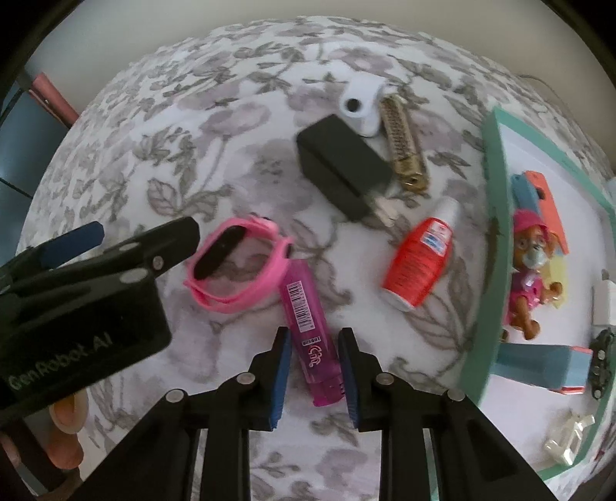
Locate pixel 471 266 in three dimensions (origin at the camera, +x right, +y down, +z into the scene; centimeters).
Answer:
(10.3, -0.3, 12.8)

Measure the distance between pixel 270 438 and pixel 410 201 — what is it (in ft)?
0.572

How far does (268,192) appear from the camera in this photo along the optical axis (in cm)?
15.1

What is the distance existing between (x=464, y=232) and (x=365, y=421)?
0.437ft

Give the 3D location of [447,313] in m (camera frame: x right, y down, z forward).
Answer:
(0.081, 0.025, 0.124)

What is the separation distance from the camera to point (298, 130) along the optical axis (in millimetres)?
161

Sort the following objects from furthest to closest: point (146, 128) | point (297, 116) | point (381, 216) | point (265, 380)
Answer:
1. point (146, 128)
2. point (297, 116)
3. point (381, 216)
4. point (265, 380)

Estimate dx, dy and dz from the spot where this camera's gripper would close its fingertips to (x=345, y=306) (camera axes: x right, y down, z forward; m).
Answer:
(0.018, -0.017, 0.002)

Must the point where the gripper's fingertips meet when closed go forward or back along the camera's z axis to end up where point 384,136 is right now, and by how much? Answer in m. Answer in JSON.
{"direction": "forward", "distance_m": 0.023}

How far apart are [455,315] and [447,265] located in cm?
3.1

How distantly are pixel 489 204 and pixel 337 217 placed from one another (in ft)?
0.378

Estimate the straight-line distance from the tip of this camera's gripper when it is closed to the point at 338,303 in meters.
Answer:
0.023

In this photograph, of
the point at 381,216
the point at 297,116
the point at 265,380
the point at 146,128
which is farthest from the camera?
the point at 146,128

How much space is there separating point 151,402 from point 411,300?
0.621 feet

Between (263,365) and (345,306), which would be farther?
(345,306)

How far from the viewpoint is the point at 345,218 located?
14.2 cm

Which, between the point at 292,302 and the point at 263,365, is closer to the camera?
the point at 263,365

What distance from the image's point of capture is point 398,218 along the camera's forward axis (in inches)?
5.49

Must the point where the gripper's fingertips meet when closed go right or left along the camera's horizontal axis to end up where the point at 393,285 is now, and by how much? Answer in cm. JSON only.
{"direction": "right", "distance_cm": 3.9}

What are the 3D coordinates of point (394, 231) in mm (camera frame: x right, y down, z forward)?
(50, -24, 138)

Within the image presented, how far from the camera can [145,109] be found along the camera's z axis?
0.204 m

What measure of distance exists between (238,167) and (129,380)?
0.189 meters

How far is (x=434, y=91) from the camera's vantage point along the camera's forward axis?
0.529 ft

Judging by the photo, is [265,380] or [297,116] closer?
[265,380]

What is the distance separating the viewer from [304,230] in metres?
0.143

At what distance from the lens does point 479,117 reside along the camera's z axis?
0.500 feet

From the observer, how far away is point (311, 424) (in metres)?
0.118
